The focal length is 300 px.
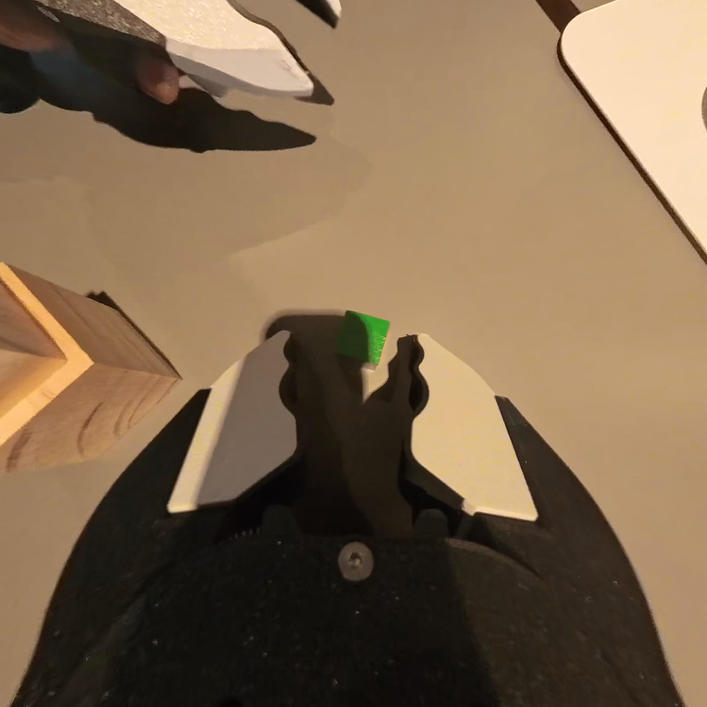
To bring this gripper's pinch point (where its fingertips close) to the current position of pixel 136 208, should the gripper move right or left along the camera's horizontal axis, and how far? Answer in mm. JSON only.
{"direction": "left", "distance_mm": 117}

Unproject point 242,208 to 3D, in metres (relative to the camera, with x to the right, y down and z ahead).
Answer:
(-0.060, -0.079, 0.161)

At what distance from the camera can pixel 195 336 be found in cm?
14.8

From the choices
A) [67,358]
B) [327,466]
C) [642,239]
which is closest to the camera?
[67,358]

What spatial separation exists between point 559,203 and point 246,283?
0.173m

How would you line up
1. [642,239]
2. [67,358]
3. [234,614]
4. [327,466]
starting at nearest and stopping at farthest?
[234,614] → [67,358] → [327,466] → [642,239]

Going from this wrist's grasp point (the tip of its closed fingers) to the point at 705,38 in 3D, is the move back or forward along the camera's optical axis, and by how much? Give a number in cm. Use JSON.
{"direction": "forward", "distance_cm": 3.4}

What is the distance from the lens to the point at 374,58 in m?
0.179

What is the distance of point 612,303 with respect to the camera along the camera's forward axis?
0.494 feet

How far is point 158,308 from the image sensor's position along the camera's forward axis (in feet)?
0.493

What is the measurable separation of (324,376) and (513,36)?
23.8cm

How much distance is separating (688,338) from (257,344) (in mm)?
214

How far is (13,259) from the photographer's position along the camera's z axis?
0.507 ft

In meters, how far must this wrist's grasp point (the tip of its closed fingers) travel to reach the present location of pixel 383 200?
0.077

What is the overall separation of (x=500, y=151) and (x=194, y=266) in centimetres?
18.0

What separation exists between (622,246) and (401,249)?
0.382ft

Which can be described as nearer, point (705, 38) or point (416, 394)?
point (416, 394)

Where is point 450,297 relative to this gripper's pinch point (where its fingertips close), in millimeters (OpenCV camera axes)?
(50, -18, 9)

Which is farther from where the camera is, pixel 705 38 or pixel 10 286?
pixel 705 38

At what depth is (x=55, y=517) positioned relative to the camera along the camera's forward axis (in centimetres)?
13.2

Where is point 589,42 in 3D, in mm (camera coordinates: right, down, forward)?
(141, -185, 177)

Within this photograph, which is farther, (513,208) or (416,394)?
(513,208)

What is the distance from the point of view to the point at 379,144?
0.168 meters

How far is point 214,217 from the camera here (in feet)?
0.524

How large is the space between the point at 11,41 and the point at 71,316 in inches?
5.35

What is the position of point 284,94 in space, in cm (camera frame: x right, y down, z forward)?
(-3.1, -11.6, 13.3)

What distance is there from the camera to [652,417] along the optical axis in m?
0.140
